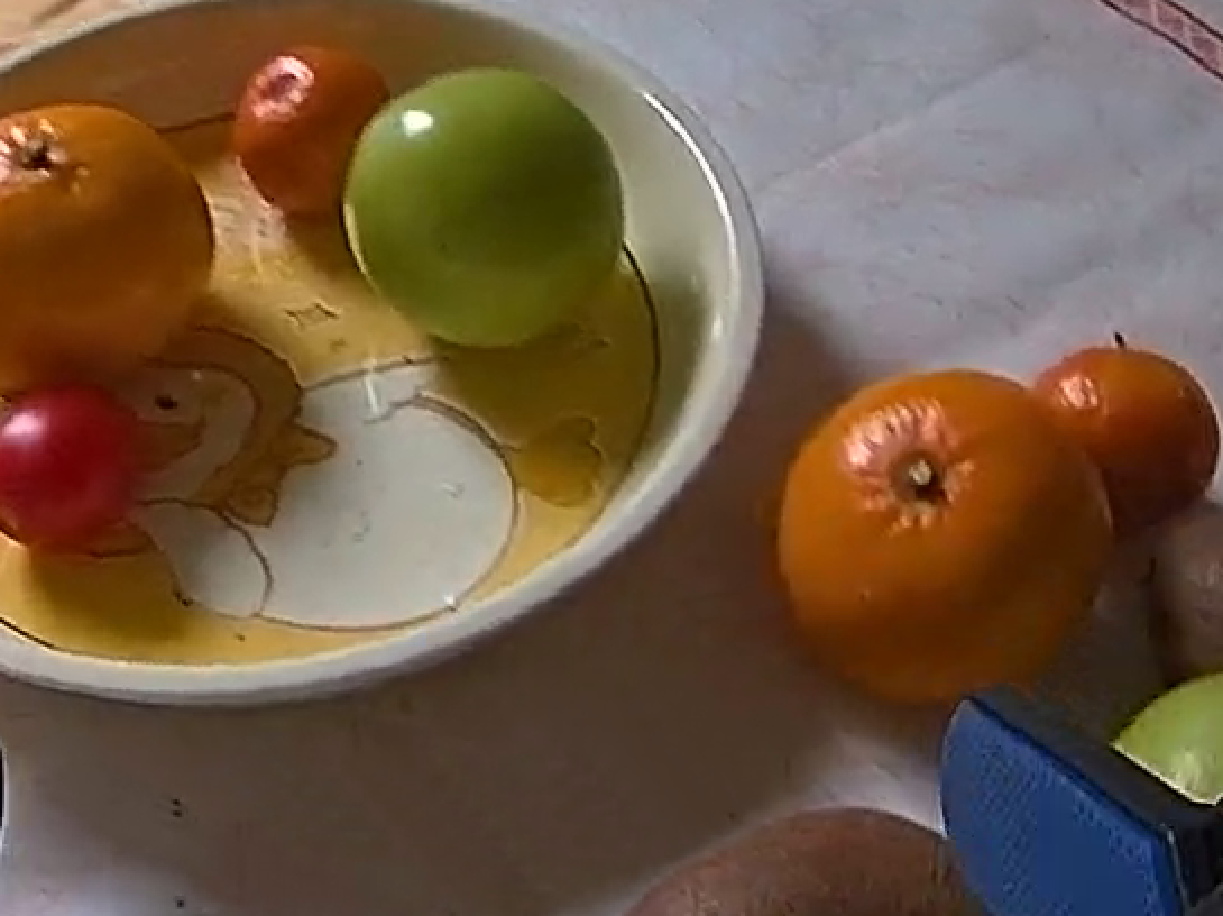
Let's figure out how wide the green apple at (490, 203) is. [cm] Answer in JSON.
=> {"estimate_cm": 5.6}
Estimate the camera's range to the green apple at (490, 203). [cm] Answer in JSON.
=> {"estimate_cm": 32.3}
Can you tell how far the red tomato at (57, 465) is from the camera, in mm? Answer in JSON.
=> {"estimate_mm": 306}
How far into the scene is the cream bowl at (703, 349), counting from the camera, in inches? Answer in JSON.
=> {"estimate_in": 12.8}
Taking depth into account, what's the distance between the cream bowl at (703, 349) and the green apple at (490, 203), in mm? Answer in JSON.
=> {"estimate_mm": 50}
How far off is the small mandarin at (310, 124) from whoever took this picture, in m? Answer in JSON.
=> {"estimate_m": 0.366}
